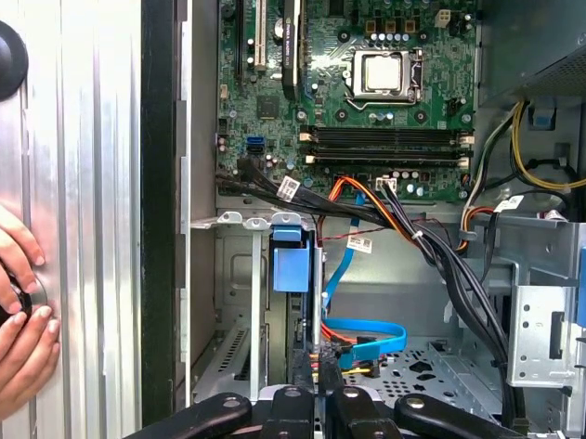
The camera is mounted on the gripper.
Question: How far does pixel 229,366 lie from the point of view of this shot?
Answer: Looks like 11.1 inches.

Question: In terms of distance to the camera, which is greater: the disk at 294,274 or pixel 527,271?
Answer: The farther one is pixel 527,271.

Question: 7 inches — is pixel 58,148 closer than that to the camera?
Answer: no

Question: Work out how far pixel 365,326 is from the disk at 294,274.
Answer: That's roughly 2.6 inches.

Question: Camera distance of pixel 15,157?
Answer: It's about 15.1 inches away.

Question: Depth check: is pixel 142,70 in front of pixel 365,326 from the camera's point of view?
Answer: yes

